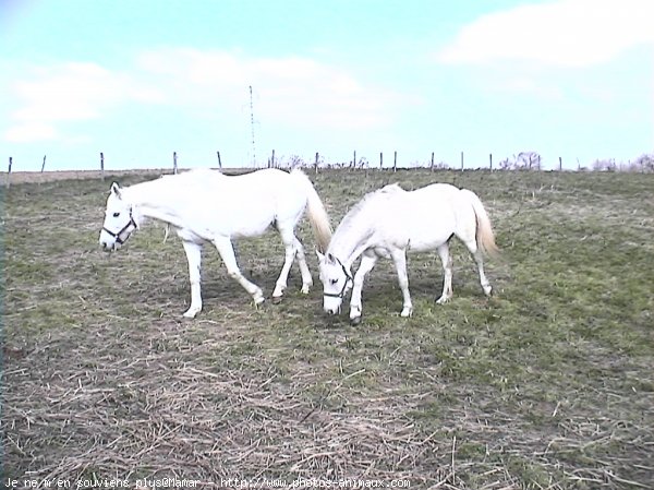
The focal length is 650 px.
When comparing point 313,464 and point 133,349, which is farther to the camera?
point 133,349

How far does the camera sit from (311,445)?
448 cm

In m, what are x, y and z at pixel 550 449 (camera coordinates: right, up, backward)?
(1.52, -1.38, -4.42)

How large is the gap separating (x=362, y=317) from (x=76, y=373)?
2962 mm

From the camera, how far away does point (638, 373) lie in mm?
5746

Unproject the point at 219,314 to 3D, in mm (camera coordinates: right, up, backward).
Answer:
(-1212, -787, -7371)

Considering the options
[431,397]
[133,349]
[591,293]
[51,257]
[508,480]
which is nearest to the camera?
[508,480]

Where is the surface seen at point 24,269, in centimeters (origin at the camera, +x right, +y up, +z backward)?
(-444, -35, -959)

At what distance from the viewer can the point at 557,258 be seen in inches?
392

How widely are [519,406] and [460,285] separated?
11.8 ft

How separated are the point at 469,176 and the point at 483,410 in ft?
51.1

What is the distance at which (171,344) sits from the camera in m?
6.46

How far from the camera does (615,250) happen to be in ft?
33.4

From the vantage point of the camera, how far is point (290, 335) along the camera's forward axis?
6645 millimetres

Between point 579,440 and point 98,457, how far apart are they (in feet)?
10.8

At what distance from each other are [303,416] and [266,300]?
3.03m

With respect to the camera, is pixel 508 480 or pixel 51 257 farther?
pixel 51 257

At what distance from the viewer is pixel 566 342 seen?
6484 millimetres

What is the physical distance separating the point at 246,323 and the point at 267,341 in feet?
2.03

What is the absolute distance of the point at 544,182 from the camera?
59.7 ft

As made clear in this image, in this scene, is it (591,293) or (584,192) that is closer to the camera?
(591,293)

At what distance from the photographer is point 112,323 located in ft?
23.5

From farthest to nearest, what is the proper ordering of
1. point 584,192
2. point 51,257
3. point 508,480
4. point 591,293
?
point 584,192 > point 51,257 > point 591,293 > point 508,480
